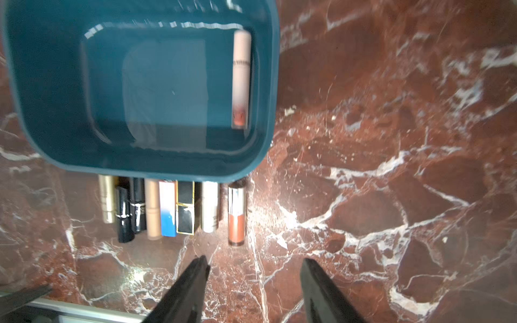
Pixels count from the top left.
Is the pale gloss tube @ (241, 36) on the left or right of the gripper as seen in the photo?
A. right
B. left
B. left
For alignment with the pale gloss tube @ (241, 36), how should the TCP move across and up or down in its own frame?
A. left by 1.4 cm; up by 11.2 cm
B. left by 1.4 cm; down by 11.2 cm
A. left by 1.4 cm; up by 11.2 cm
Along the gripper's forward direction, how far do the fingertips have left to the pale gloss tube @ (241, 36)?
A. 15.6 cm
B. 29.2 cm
A. 15.6 cm
